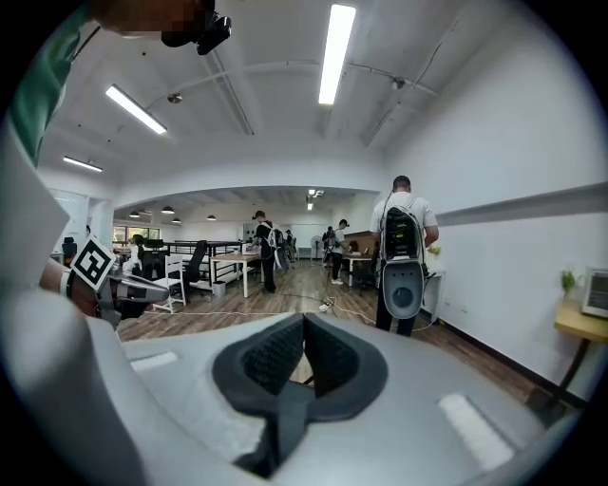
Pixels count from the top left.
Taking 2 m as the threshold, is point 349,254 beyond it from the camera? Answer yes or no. yes
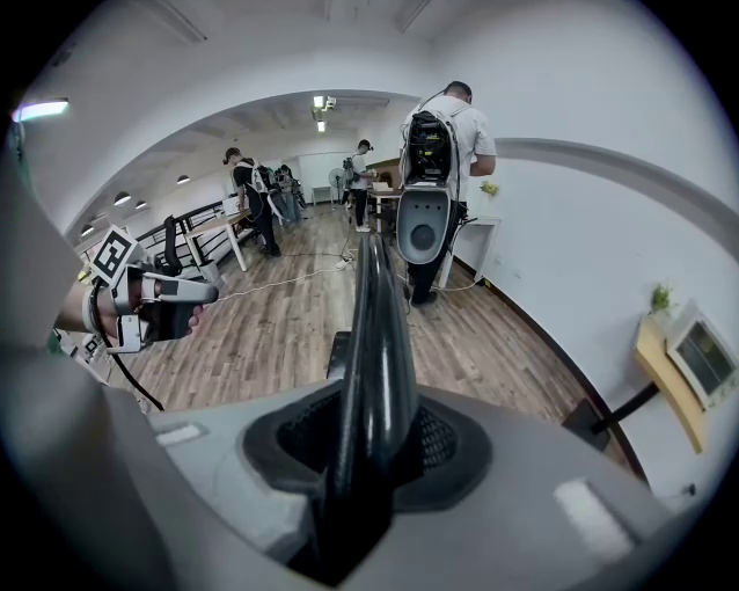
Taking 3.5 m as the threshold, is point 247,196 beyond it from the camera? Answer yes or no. no
